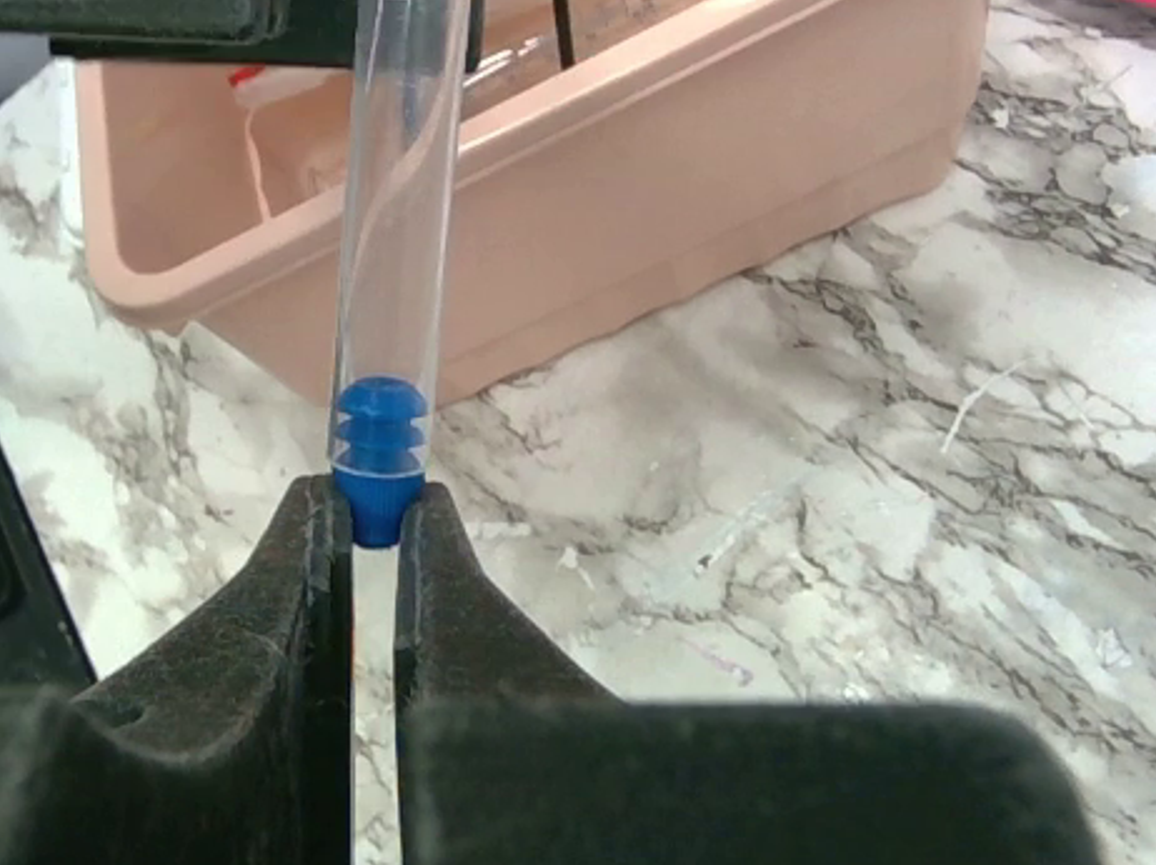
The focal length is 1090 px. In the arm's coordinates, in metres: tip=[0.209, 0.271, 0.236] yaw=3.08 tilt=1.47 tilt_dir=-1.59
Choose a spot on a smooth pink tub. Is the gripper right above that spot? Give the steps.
Smooth pink tub: pixel (756, 108)
Where the gripper would land: (383, 501)
Offset right in the picture ≈ 0.062 m
Offset up in the picture ≈ 0.165 m
Picture right, in the arm's axes = (cos(yaw), sin(yaw)) = (cos(3.08), sin(3.08)) = (-0.998, 0.062)
Picture up, in the arm's axes = (-sin(yaw), cos(yaw)) = (-0.062, -0.998)
Move = offset right * picture right + offset up * picture up = 0.062 * (-0.998, 0.062) + 0.165 * (-0.062, -0.998) = (-0.072, -0.161) m
Target = tip + move = (0.209, 0.271) + (-0.072, -0.161) = (0.137, 0.110) m
Length of the move = sqrt((-0.072)^2 + (-0.161)^2) = 0.176 m
Lined up (within 0.02 m)? 0.176 >= 0.02, so no
